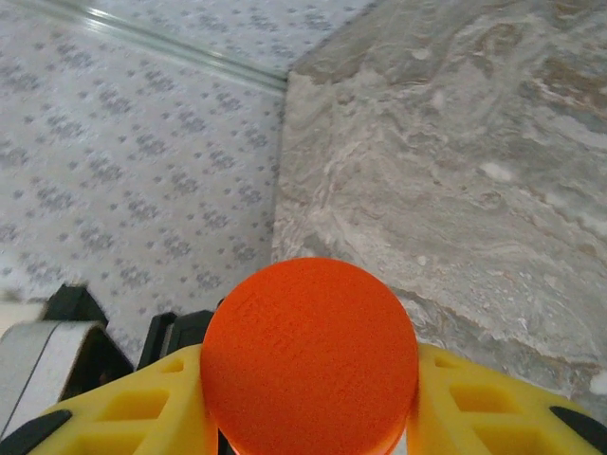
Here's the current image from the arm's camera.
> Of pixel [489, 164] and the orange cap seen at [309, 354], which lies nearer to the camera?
The orange cap seen at [309, 354]
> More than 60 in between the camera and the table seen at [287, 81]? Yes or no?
No
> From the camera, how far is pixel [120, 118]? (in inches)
Around 25 in
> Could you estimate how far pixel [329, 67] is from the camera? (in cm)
Around 59 cm
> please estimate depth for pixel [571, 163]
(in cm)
Around 28 cm
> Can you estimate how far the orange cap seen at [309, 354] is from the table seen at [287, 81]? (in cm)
Around 75 cm
